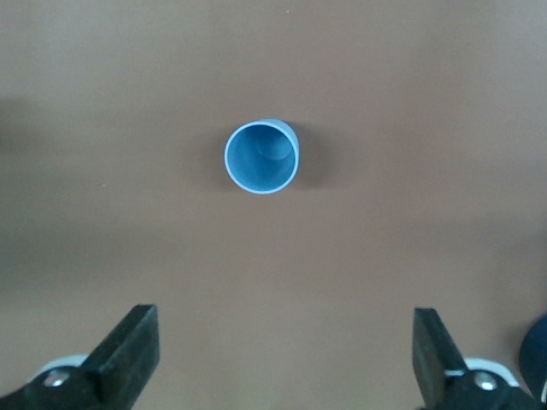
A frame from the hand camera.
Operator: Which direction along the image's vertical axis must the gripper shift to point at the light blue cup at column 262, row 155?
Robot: up
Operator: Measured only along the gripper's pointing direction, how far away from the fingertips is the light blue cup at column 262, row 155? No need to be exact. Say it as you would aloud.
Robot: forty-one centimetres
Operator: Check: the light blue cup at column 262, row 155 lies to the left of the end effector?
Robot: yes
